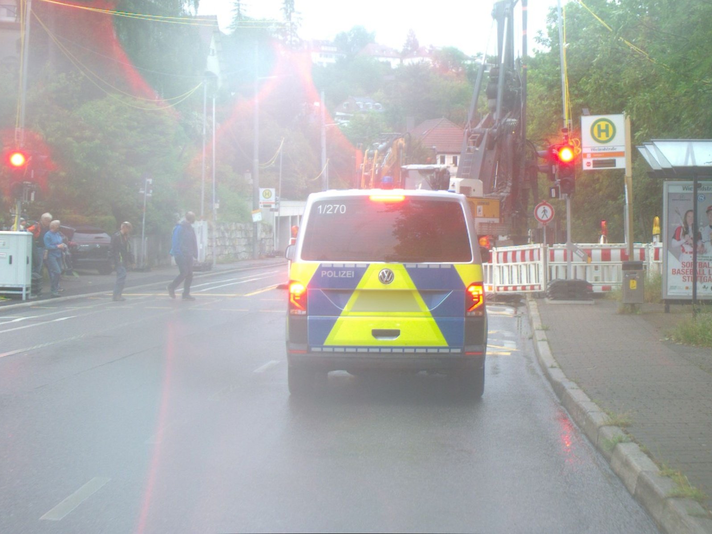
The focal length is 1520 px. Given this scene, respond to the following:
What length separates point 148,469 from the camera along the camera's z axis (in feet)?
31.9

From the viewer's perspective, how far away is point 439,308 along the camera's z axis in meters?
13.5

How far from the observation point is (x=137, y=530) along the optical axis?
7.70 meters

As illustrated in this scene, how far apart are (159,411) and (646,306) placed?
1465 centimetres

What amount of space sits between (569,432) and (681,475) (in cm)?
320

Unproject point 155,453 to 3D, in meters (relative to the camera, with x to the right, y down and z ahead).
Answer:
(-1.35, 1.25, 10.26)

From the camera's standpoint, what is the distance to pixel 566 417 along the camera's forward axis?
42.2ft

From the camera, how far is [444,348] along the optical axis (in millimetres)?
13551

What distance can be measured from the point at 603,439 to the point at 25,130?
88.9 ft

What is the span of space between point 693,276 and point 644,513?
17.8 meters

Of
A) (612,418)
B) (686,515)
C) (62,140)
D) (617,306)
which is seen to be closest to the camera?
(686,515)

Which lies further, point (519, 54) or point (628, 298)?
point (519, 54)

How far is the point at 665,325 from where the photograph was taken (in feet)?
73.2

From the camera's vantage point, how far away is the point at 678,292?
25.7m

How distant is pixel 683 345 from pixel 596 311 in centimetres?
669

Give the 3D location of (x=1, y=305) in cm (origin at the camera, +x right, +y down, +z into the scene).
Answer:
(-623, 68, 2673)

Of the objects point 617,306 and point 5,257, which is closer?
point 617,306

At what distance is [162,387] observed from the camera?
1482 cm

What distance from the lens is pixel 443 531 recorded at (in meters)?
7.72

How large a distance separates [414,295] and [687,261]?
11065 mm

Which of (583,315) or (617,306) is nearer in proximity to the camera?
(583,315)

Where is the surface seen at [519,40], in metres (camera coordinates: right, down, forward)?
(6.91, -9.50, 64.52)

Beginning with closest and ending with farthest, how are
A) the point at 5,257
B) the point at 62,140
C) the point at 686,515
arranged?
the point at 686,515
the point at 5,257
the point at 62,140
